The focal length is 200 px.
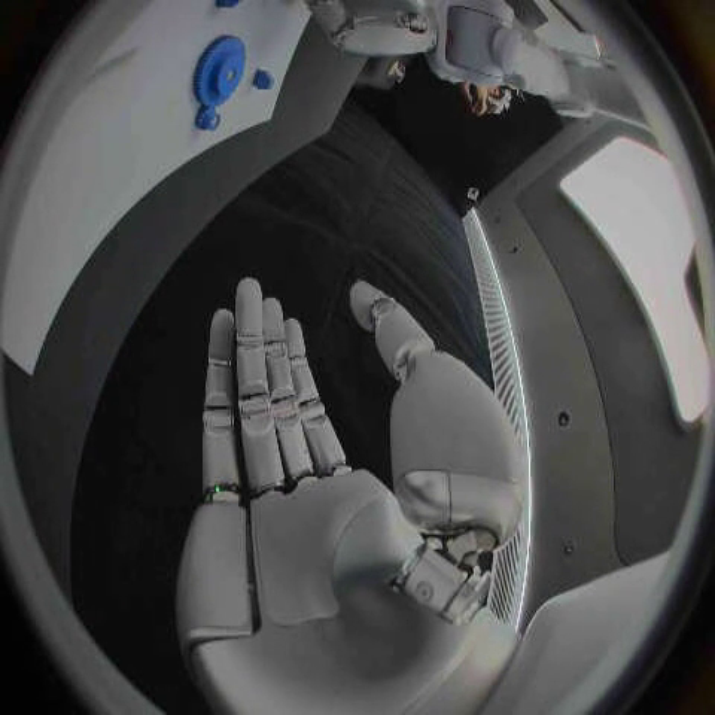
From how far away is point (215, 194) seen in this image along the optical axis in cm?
22.5
